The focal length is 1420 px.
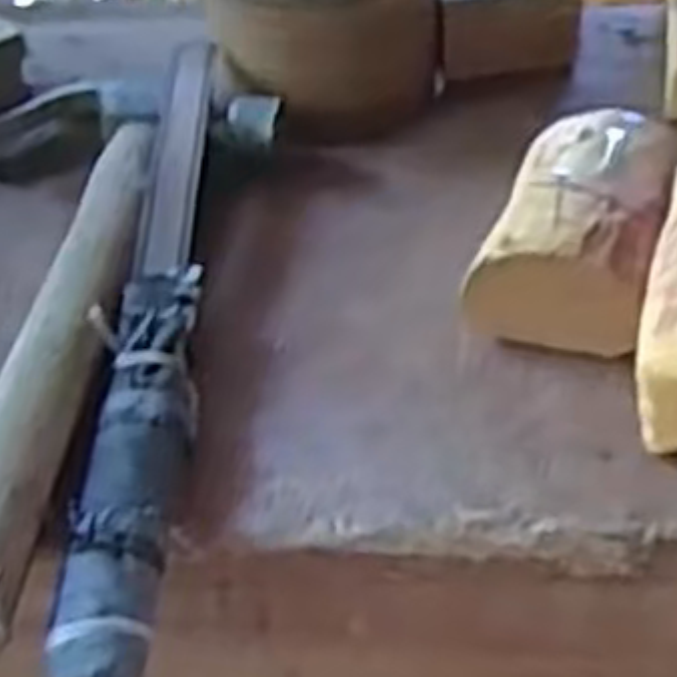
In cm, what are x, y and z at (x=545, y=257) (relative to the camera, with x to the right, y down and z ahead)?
(6.7, -2.6, 46.6)

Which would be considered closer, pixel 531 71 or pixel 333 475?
pixel 333 475

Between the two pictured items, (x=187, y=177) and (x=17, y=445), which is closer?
(x=17, y=445)

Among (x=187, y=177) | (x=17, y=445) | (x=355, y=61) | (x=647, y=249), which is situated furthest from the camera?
(x=355, y=61)

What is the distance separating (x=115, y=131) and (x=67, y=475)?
193 millimetres

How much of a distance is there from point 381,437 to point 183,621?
86mm

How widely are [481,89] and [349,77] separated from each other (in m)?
0.068

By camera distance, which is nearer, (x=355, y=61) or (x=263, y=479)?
(x=263, y=479)

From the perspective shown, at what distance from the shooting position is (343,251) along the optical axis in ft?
1.802

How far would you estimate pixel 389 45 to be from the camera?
603 millimetres

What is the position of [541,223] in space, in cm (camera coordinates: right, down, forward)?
(6.7, -3.8, 47.4)

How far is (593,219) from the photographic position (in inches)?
18.83

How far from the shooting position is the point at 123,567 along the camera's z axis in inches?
15.80

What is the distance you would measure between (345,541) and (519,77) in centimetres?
28.3

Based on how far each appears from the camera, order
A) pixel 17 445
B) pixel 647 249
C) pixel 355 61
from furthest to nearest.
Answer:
pixel 355 61 → pixel 647 249 → pixel 17 445

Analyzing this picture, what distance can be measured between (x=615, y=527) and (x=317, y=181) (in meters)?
0.215

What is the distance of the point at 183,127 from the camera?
558mm

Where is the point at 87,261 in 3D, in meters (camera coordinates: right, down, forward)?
(-0.089, -0.027, 0.497)

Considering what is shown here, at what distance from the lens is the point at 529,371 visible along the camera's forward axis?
0.479 metres

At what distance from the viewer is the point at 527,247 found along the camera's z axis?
46.7cm

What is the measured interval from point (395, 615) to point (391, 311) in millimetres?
117

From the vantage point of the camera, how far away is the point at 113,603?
1.285 feet

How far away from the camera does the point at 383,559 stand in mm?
432
